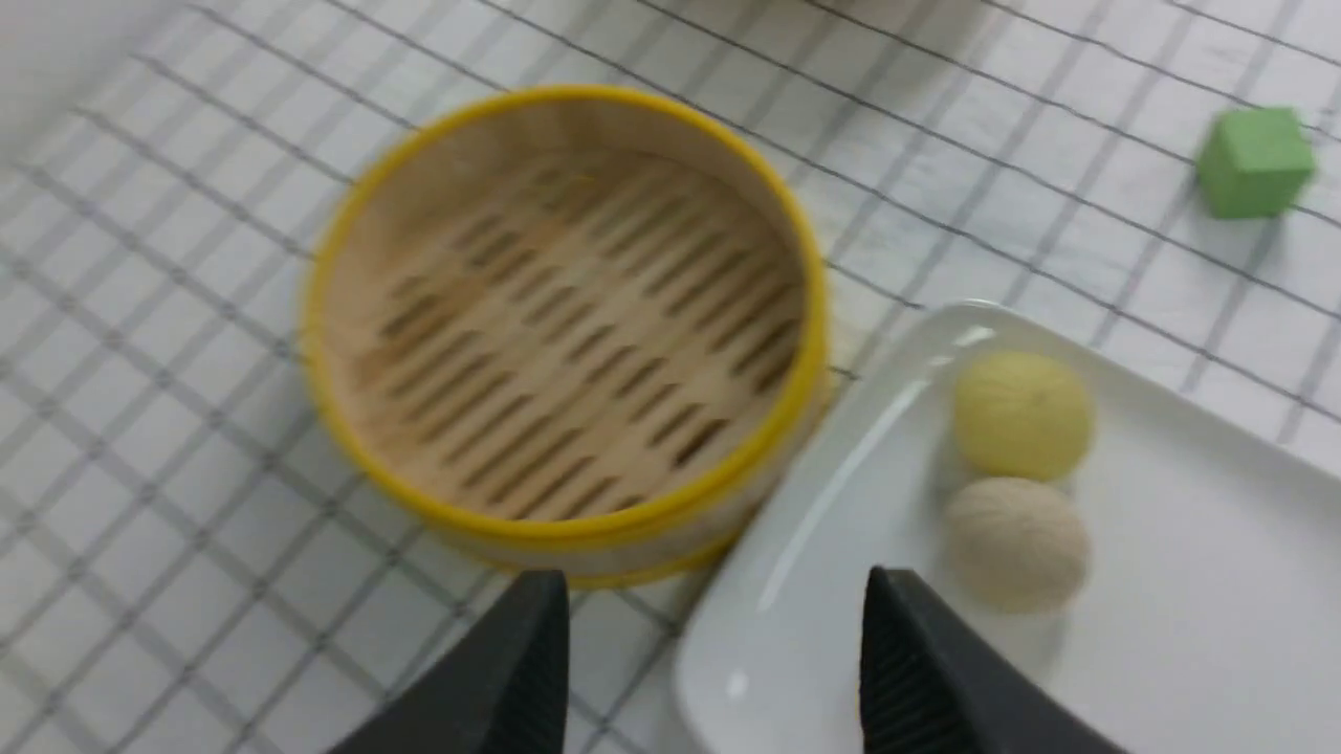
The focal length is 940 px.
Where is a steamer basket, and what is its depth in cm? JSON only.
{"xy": [629, 555], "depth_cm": 36.9}
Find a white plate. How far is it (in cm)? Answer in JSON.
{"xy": [1205, 648], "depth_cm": 35.6}
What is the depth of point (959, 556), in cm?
35.8
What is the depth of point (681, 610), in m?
0.39
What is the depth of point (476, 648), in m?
0.09
